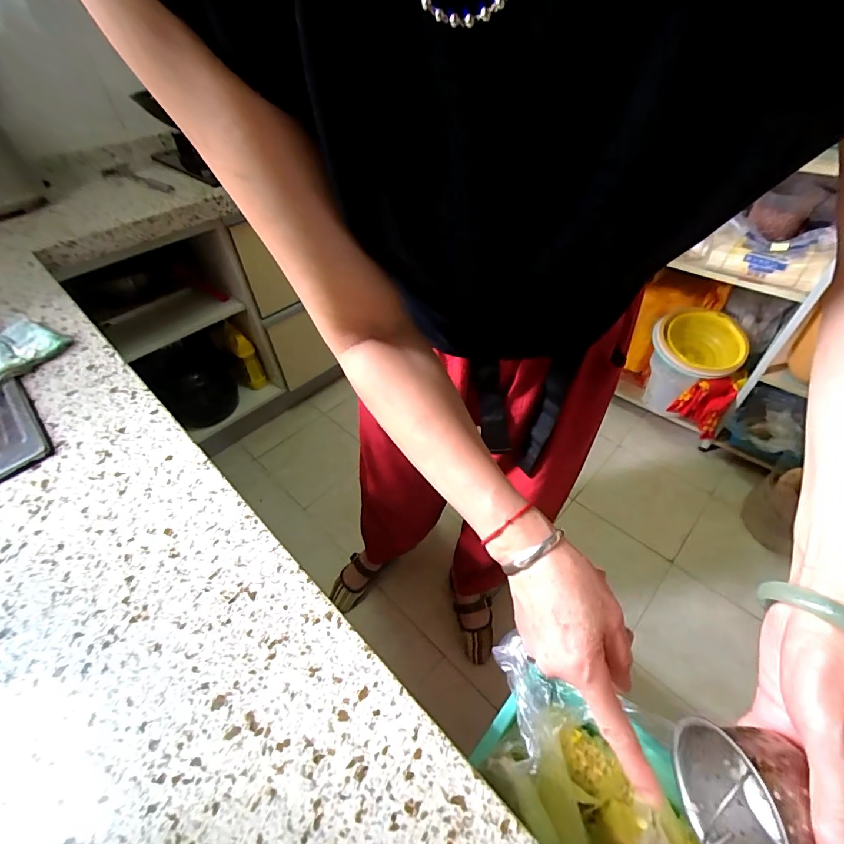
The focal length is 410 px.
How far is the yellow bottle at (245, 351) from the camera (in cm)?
143.1
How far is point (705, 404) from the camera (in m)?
1.21
